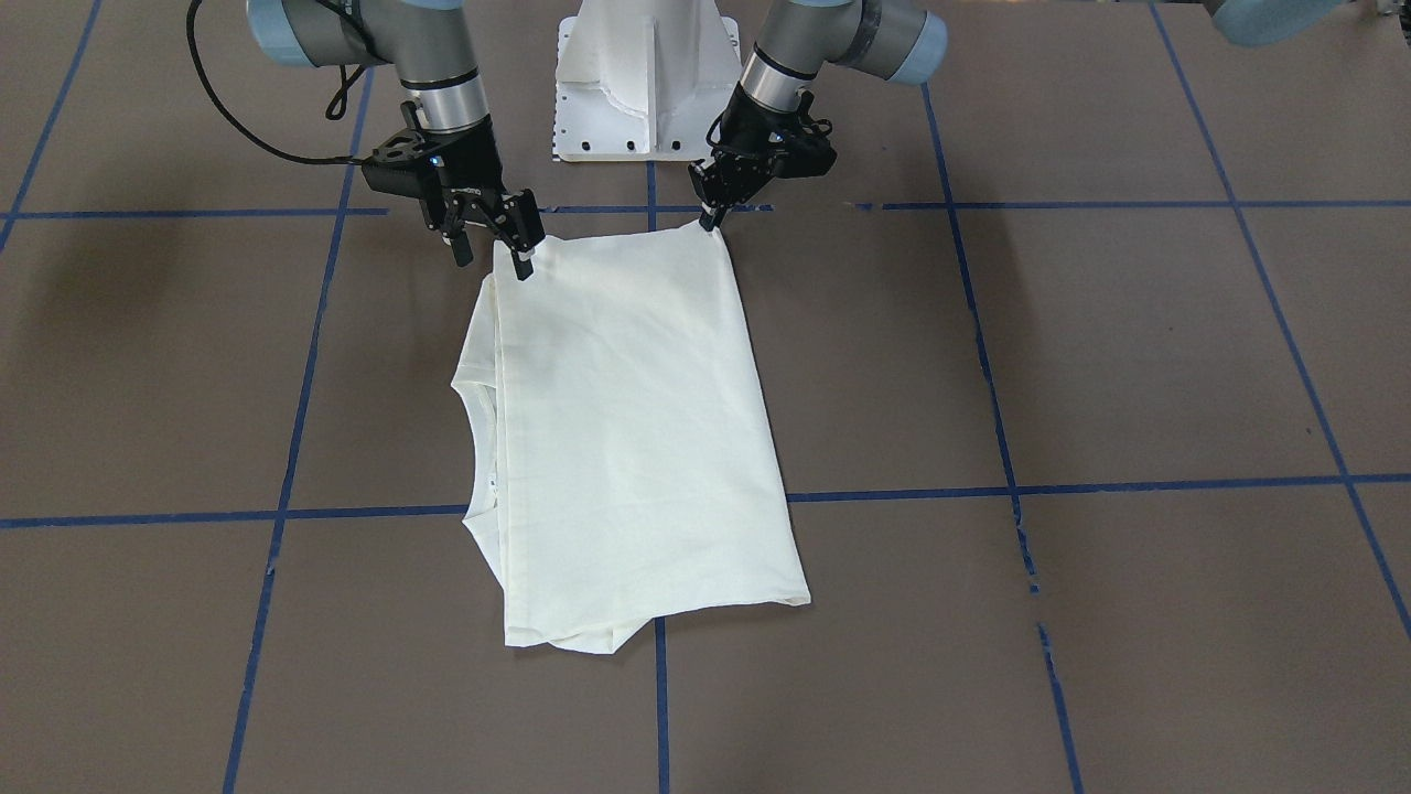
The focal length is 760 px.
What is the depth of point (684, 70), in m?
1.008
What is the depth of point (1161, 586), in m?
0.817
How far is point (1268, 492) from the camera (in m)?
0.872
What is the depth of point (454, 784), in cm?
71.2
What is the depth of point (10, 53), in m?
1.065
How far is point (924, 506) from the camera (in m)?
0.847
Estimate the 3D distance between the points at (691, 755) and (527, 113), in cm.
84.7
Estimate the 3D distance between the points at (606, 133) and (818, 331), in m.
0.397
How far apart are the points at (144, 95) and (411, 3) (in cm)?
63.9
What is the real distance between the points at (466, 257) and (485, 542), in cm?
33.0
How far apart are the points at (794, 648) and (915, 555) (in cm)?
16.7
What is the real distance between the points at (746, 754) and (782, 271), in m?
0.560
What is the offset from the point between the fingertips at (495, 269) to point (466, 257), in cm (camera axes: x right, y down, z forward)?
-3.5, -1.5, 0.7
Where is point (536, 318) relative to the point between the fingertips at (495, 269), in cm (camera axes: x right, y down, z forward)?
3.8, 5.2, 3.8
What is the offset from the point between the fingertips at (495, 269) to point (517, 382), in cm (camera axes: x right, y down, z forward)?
2.6, 13.0, -0.2
